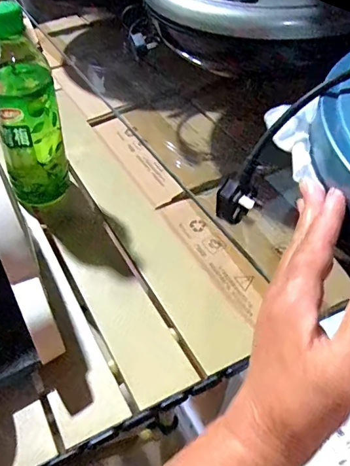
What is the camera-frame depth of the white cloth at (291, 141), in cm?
33.3
